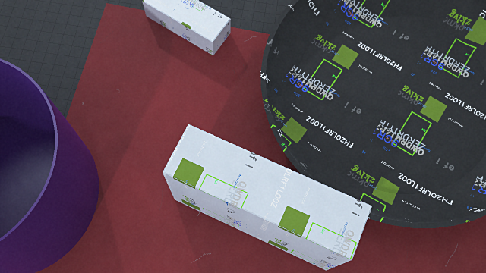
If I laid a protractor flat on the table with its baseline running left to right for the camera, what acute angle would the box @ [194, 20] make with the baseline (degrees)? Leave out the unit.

33

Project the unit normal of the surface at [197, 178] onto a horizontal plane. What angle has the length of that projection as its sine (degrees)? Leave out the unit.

0

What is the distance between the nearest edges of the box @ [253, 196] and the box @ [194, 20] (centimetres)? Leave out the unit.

11.1

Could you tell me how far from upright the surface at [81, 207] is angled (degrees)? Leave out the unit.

1

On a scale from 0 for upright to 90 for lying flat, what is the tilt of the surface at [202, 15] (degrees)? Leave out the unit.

90

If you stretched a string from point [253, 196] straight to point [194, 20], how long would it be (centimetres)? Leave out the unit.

20.8

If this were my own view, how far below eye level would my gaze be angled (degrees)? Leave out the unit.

70

